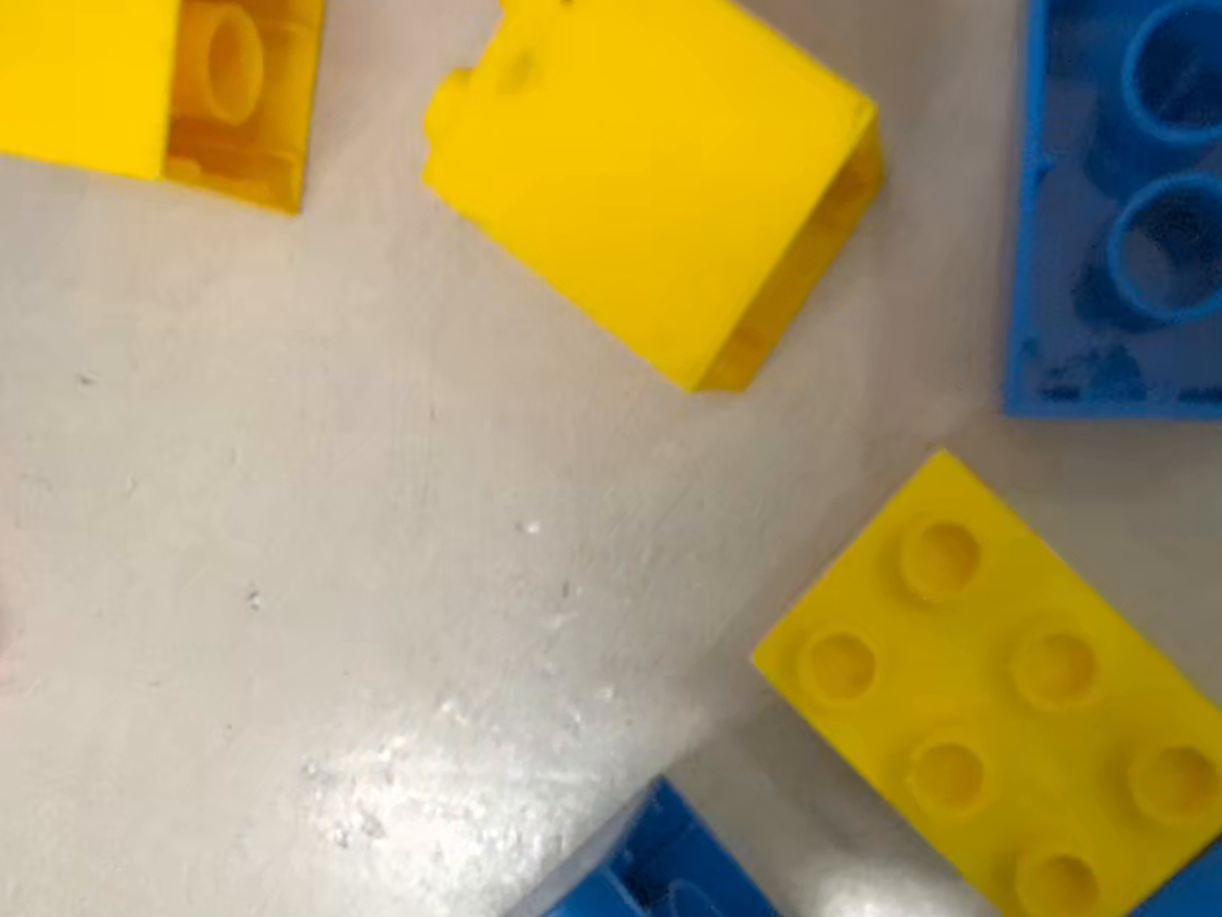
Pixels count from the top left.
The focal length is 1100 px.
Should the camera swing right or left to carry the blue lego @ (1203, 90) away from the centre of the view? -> left
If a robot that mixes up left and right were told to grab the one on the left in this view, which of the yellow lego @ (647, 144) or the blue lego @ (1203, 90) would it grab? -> the blue lego
